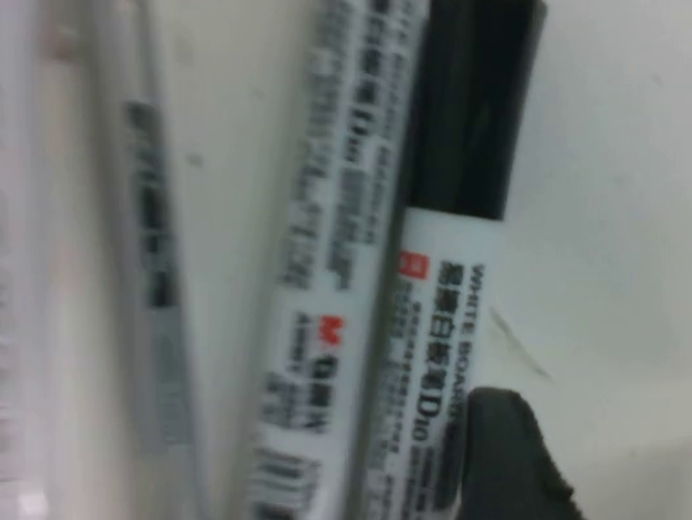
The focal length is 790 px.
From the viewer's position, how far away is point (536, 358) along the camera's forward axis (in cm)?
12.5

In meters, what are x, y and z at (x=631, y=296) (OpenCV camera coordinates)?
(0.045, 0.006, 0.125)

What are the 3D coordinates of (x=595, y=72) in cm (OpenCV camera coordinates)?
(3.7, -2.8, 12.0)

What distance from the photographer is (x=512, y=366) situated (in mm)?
125

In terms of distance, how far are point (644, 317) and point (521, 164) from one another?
0.032m

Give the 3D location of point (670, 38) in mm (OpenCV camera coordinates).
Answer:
(49, -33, 121)

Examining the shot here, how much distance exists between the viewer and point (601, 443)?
128 mm

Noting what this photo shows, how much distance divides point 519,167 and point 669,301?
33mm

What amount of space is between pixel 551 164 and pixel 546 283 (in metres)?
0.018

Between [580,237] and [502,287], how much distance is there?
14mm

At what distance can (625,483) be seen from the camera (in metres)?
0.130

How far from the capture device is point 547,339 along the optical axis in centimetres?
12.5

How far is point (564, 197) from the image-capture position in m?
0.122

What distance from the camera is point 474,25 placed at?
0.105 metres

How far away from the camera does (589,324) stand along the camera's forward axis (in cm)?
12.5

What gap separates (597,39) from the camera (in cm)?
12.0

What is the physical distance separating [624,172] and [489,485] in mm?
63
